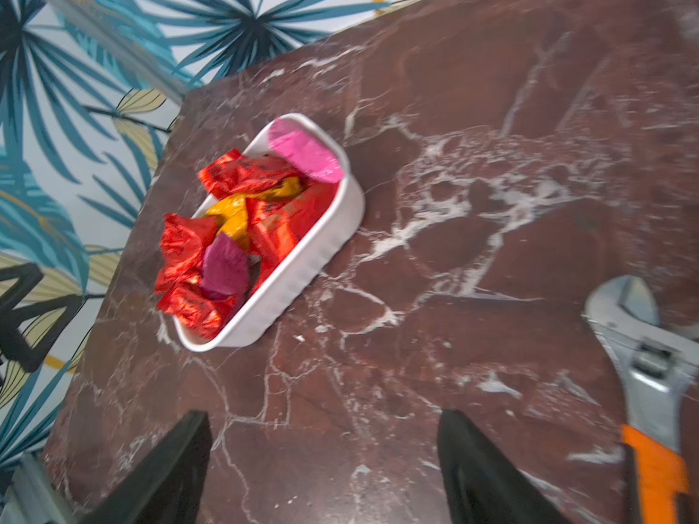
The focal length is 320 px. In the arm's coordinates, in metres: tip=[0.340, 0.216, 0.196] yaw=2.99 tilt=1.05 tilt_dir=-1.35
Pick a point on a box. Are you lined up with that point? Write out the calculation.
Box: pixel (308, 260)
Going straight down, the gripper lands at: (454, 425)
Error right in the image ≈ -0.102 m
Error up in the image ≈ 0.130 m
Image right, in the arm's axes = (cos(yaw), sin(yaw)) = (cos(2.99), sin(2.99)) = (-0.989, 0.151)
Image up, in the arm's axes = (-sin(yaw), cos(yaw)) = (-0.151, -0.989)
Move = error right × image right + error up × image up = -0.102 × (-0.989, 0.151) + 0.130 × (-0.151, -0.989) = (0.081, -0.144) m
Target = tip + move = (0.340, 0.216) + (0.081, -0.144) = (0.421, 0.072) m
Length of the move = √(0.081² + (-0.144)²) = 0.165 m
Lined up (within 0.02 m)? 0.165 ≥ 0.02, so no
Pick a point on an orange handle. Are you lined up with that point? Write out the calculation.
Orange handle: pixel (657, 481)
Going straight down, the gripper lands at: (454, 425)
Error right in the image ≈ 0.100 m
Error up in the image ≈ -0.023 m
Image right, in the arm's axes = (cos(yaw), sin(yaw)) = (cos(2.99), sin(2.99)) = (-0.989, 0.151)
Image up, in the arm's axes = (-sin(yaw), cos(yaw)) = (-0.151, -0.989)
Move = error right × image right + error up × image up = 0.100 × (-0.989, 0.151) + (-0.023) × (-0.151, -0.989) = (-0.095, 0.038) m
Target = tip + move = (0.340, 0.216) + (-0.095, 0.038) = (0.245, 0.254) m
Length of the move = √((-0.095)² + 0.038²) = 0.102 m
Lined up (within 0.02 m)? 0.102 ≥ 0.02, so no
